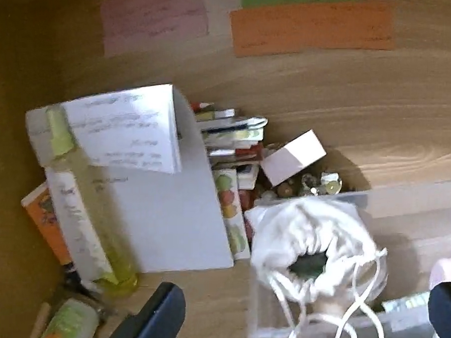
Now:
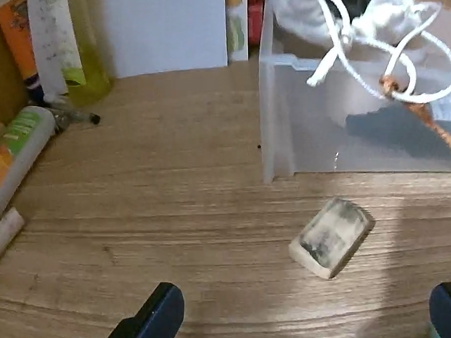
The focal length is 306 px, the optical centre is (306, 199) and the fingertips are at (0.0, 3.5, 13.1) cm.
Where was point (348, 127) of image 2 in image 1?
out of view
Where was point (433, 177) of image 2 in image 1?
out of view
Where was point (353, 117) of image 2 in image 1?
out of view
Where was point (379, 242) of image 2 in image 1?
out of view
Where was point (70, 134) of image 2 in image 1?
[112, 328]
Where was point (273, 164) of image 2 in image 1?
out of view
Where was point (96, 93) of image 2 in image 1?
[127, 288]
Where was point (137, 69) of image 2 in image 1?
[159, 266]
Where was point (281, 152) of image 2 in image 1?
out of view
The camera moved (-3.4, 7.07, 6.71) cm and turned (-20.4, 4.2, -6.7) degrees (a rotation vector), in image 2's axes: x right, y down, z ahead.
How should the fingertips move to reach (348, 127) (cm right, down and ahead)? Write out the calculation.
Match in image 1: out of view, so can't triangulate
Depth ≈ 15.1 cm
Right of the camera = (x - centre x) × depth / focal length = (348 - 306) × 15.1 / 306 = 2.1 cm
Down from the camera = (y - centre y) × depth / focal length = (127 - 199) × 15.1 / 306 = -3.6 cm
Offset = (right, down, depth) - fingertips = (2.1, -3.6, 15.1) - (0.0, 3.5, 13.1) = (2.1, -7.1, 2.0) cm
Between the fingers? no
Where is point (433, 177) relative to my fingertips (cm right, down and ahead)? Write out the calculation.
Match in image 1: out of view, so can't triangulate
Depth ≈ 18.9 cm
Right of the camera ≈ 8.4 cm
Down from the camera ≈ -1.4 cm
Offset = (right, down, depth) - fingertips = (8.4, -1.4, 18.9) - (0.0, 3.5, 13.1) = (8.4, -4.9, 5.8) cm
Between the fingers? no
